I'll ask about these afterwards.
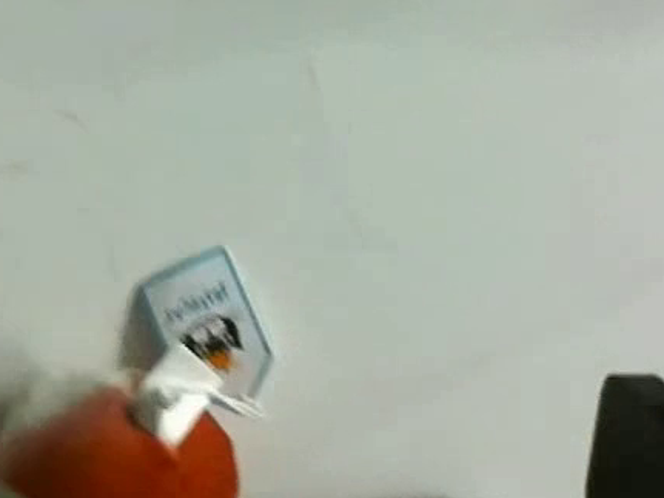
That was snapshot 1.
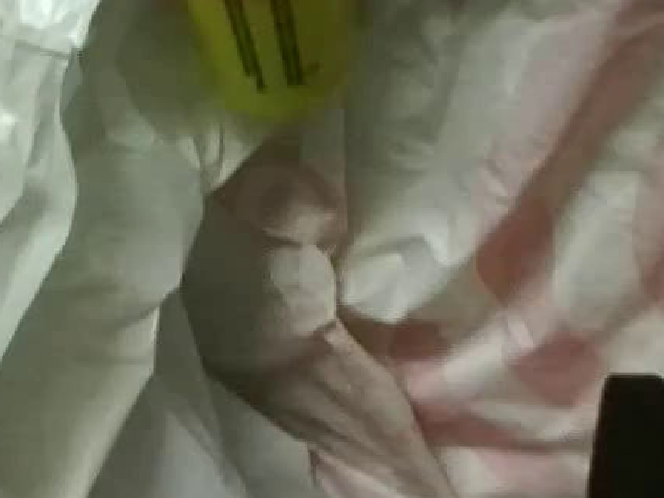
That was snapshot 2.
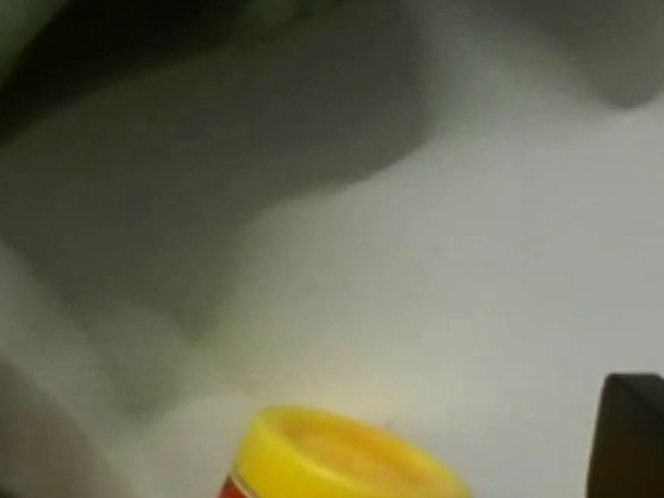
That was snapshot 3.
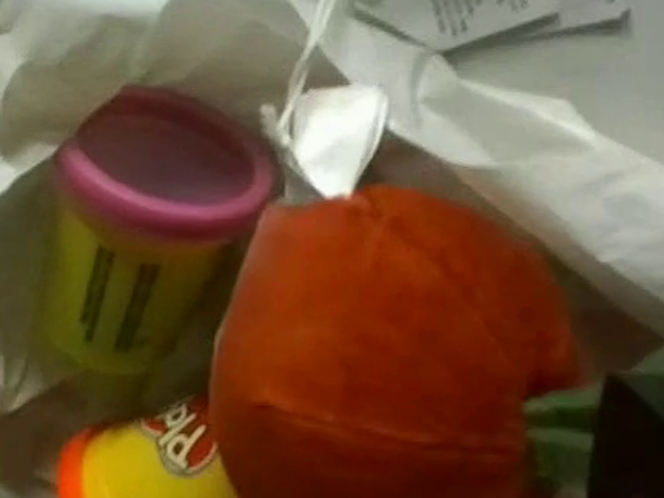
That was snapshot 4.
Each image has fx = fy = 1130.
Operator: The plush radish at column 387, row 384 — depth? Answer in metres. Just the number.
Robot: 0.211
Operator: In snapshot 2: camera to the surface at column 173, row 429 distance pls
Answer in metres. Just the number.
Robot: 0.302
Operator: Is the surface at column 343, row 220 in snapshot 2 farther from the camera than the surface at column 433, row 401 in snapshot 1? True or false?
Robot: false
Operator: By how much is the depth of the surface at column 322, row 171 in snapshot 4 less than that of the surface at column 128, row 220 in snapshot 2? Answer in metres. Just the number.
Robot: 0.039
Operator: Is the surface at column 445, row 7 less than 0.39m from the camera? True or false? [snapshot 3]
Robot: true
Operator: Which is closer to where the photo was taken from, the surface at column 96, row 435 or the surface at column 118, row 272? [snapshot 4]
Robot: surface at column 118, row 272
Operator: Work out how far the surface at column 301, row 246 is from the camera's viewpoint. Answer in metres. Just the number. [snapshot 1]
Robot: 0.369
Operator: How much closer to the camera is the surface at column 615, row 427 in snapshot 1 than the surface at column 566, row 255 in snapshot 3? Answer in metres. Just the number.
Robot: 0.042
